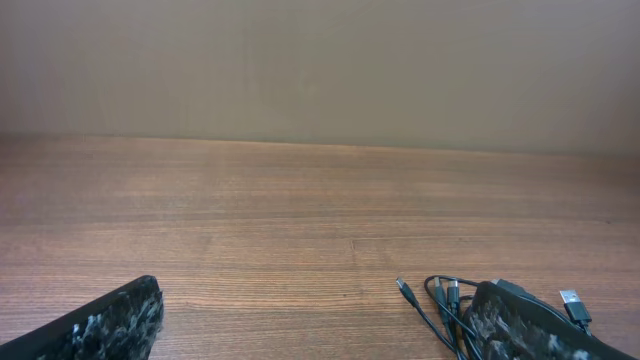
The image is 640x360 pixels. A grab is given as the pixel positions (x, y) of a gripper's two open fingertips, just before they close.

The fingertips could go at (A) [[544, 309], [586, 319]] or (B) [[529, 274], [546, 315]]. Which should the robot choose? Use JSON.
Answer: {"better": "A", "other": "slips"}

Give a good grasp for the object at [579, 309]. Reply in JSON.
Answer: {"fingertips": [[552, 284], [589, 354]]}

